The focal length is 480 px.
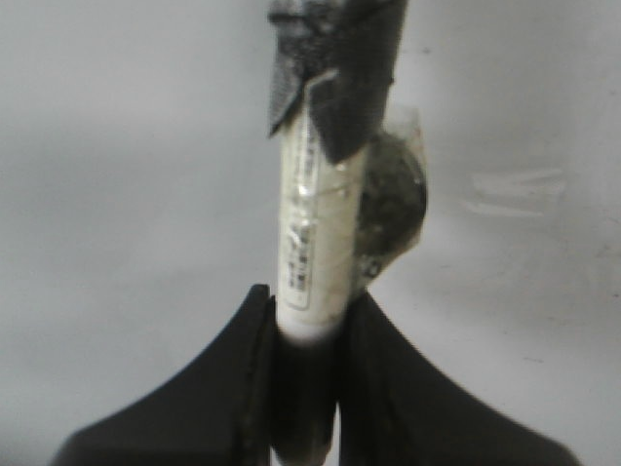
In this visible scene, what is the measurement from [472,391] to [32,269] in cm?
17.1

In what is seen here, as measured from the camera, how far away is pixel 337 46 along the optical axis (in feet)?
0.249

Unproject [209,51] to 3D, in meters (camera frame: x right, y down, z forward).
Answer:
(-0.023, -0.040, 0.105)

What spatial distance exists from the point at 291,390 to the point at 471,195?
0.070 m

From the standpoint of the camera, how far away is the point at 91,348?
0.622ft

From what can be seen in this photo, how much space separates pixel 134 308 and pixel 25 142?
0.069 metres

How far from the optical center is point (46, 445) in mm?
256

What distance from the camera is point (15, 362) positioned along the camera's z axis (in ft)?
0.653

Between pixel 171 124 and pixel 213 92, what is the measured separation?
0.015m

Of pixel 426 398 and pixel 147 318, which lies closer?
pixel 426 398

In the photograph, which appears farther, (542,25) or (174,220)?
(174,220)

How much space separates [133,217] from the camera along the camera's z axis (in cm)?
14.0

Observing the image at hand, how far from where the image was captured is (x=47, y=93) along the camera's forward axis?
4.47 inches

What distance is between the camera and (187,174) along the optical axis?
128mm

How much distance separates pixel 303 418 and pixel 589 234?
0.096 metres

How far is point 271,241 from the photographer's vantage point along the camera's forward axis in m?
0.144

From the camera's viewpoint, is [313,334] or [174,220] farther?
[174,220]

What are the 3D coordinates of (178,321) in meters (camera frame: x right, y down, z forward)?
(-0.047, 0.032, 0.174)

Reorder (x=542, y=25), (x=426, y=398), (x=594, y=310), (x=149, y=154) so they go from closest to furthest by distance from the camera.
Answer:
(x=426, y=398), (x=542, y=25), (x=149, y=154), (x=594, y=310)

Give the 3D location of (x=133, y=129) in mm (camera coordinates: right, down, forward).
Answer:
(-44, -26, 119)

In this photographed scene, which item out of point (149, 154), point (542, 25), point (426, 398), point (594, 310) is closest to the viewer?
point (426, 398)

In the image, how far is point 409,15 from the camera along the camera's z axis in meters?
0.099
